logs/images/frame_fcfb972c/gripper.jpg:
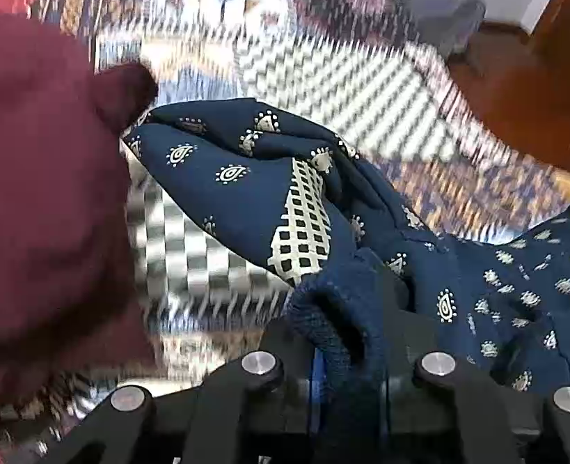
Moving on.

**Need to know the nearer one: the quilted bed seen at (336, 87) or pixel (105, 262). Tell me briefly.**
Pixel (105, 262).

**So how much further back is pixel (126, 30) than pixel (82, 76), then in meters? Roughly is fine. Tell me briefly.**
Just about 0.24m.

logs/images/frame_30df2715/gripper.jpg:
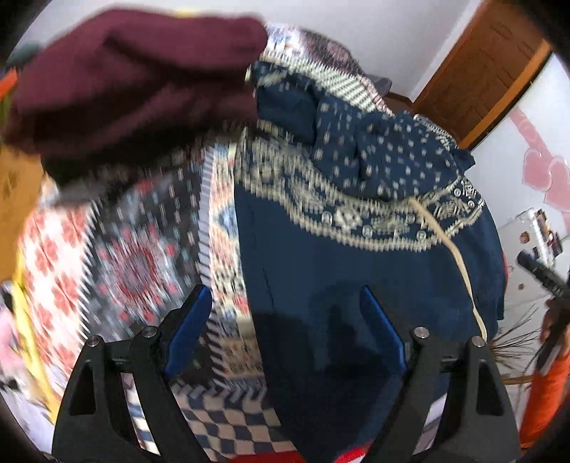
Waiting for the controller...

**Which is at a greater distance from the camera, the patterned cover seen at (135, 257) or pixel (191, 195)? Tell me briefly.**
Pixel (191, 195).

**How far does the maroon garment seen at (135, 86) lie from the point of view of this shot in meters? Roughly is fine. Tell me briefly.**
About 0.12m from the camera.

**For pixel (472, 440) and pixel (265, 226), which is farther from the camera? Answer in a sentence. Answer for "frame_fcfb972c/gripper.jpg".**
It's pixel (265, 226).

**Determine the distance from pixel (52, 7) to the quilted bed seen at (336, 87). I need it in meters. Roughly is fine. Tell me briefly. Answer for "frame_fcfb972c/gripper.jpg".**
0.37m or so.

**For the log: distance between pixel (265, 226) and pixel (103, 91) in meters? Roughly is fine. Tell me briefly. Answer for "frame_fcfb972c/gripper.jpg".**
Roughly 0.13m in a straight line.

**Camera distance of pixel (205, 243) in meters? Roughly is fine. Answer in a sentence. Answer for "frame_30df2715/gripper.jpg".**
It's about 0.19m away.

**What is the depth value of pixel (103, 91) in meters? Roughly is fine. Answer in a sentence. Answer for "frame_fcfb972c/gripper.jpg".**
It's roughly 0.20m from the lens.

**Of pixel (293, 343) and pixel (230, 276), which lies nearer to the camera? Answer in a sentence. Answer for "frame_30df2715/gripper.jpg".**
The nearer one is pixel (293, 343).

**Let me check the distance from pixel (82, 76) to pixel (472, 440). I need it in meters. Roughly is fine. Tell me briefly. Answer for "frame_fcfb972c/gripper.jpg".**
About 0.22m.

